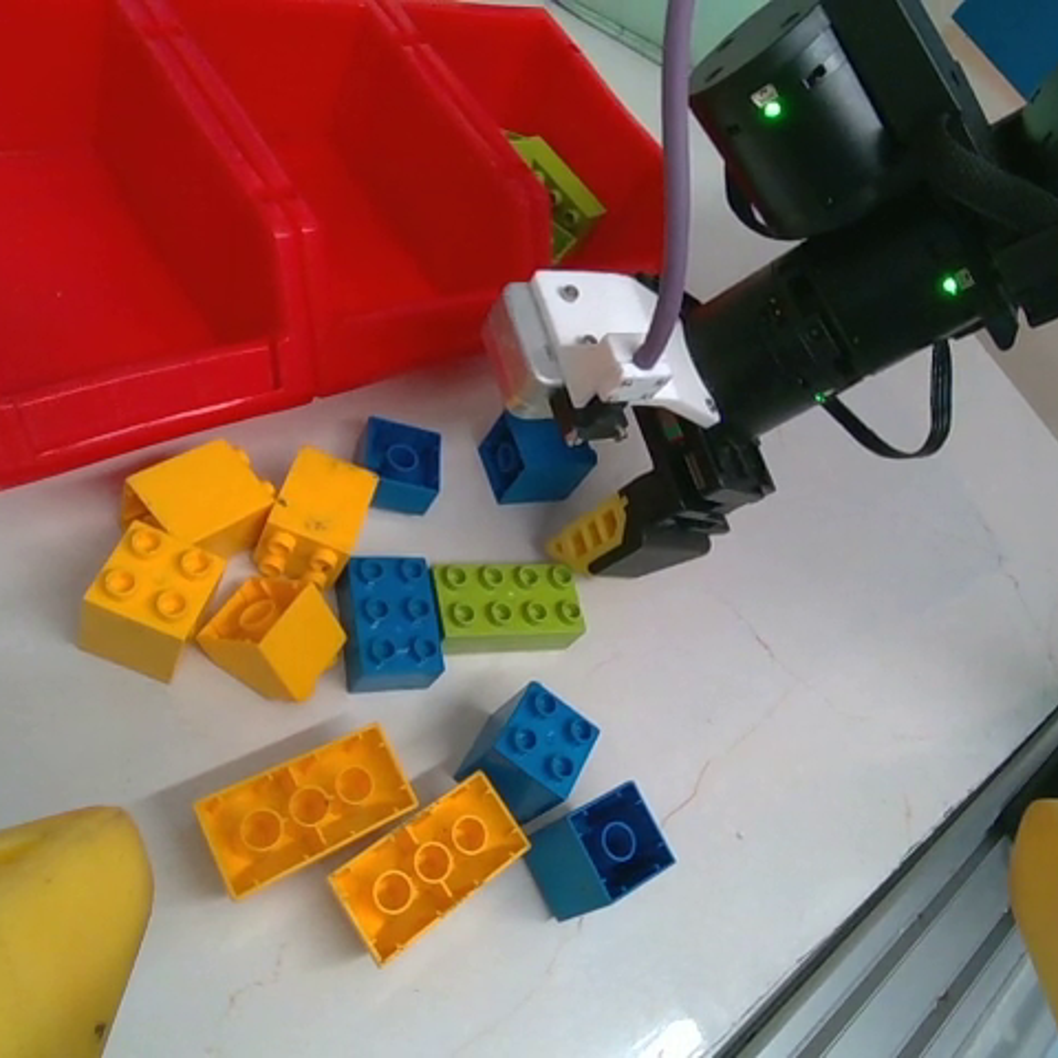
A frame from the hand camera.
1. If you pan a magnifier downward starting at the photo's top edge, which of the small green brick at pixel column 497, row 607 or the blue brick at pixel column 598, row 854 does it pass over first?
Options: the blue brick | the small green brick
the small green brick
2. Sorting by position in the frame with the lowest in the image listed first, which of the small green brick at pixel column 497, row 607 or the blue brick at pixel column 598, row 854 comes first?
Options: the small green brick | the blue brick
the blue brick
